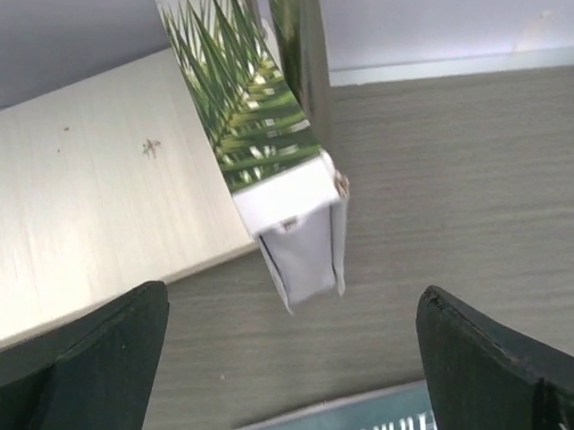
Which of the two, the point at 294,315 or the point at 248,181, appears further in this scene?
the point at 294,315

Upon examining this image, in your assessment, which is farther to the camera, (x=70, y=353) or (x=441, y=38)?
(x=441, y=38)

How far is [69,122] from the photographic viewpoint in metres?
0.421

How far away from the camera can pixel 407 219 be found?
0.427 meters

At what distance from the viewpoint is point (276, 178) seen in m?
0.191

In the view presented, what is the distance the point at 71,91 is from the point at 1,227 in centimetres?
12.9

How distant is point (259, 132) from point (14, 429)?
14.7cm

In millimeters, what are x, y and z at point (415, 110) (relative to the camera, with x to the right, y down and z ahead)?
(122, -98, 465)

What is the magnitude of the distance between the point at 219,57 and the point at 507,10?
1.117 ft

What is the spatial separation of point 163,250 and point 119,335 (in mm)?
263

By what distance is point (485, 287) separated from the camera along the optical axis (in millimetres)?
398

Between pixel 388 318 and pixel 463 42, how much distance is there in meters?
0.278

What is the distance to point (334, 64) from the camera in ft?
1.616

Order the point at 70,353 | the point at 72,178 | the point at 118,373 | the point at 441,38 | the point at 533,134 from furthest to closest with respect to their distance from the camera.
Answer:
the point at 441,38 > the point at 533,134 > the point at 72,178 > the point at 118,373 > the point at 70,353

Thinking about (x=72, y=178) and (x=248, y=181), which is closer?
(x=248, y=181)

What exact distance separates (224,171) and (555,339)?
0.320 meters

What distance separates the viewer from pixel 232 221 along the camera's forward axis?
0.373 metres

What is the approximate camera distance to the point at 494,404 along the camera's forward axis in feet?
0.295

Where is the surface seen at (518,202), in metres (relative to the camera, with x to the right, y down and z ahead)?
(0.201, -0.011, 0.422)

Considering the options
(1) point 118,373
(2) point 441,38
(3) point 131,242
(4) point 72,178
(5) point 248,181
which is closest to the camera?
(1) point 118,373

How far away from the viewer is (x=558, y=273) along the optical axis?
39.6 centimetres

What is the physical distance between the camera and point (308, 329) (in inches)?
15.81

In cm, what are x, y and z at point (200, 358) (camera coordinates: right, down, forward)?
(-7.1, 11.8, 40.2)
